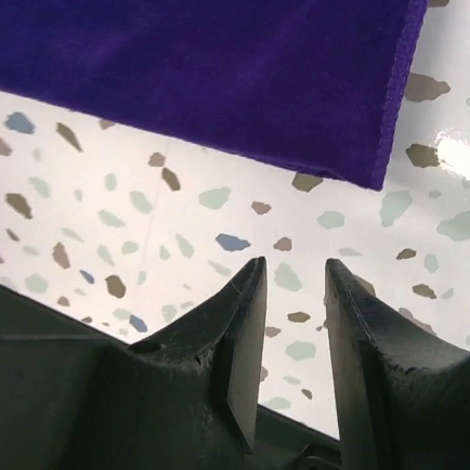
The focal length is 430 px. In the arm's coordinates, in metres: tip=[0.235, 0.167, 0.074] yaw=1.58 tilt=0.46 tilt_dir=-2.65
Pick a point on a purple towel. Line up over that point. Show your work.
Purple towel: at (270, 57)
Where the gripper would land: (328, 188)
Offset right in the image ≈ -0.025 m
Offset up in the image ≈ 0.062 m
Image right, in the arm's axes = (cos(yaw), sin(yaw)) = (cos(1.58), sin(1.58)) = (-0.009, 1.000)
Image up, in the arm's axes = (-sin(yaw), cos(yaw)) = (-1.000, -0.009)
Move = offset right * image right + offset up * image up = -0.025 * (-0.009, 1.000) + 0.062 * (-1.000, -0.009) = (-0.062, -0.026) m
Target = tip + move = (0.235, 0.167) + (-0.062, -0.026) = (0.173, 0.141) m
Distance to move = sqrt((-0.062)^2 + (-0.026)^2) = 0.067 m
Lined up to begin with (within 0.02 m)? 0.067 >= 0.02, so no
